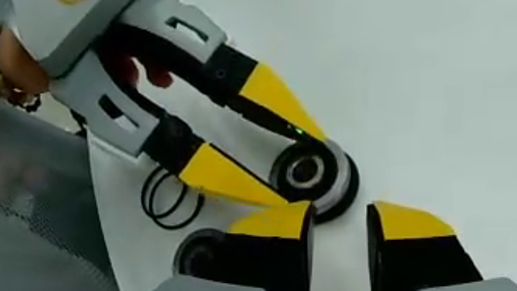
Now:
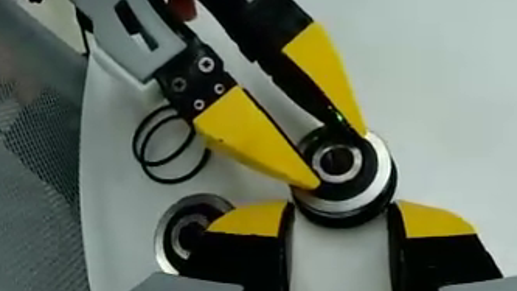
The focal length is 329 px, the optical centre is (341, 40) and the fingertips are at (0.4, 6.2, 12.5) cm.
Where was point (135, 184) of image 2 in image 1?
[151, 234]
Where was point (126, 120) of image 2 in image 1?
[131, 185]
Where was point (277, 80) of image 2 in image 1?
[246, 115]
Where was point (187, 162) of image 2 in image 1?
[187, 208]
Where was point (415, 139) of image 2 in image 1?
[371, 134]
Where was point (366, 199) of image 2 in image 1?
[330, 198]
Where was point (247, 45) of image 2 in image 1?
[215, 95]
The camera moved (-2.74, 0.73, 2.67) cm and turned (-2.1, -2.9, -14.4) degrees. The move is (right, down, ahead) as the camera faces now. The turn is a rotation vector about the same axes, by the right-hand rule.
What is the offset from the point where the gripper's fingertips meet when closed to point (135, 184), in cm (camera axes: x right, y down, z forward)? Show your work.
Match in image 1: (151, 234)
Lens distortion: too large to triangulate
Depth by eye: about 13.8 cm
Right of the camera: about -11.0 cm
Down from the camera: about 7.7 cm
Offset = (right, down, depth) - fingertips = (-11.0, 7.7, 13.8) - (0.4, 6.2, 12.5) = (-11.4, 1.5, 1.3) cm
Between the fingers? no
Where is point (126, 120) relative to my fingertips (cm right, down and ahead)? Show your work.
Match in image 1: (131, 185)
Lens distortion: too large to triangulate
Depth by eye: about 17.4 cm
Right of the camera: about -13.8 cm
Down from the camera: about 5.2 cm
Offset = (right, down, depth) - fingertips = (-13.8, 5.2, 17.4) - (0.4, 6.2, 12.5) = (-14.2, -1.0, 4.9) cm
Between the fingers? no
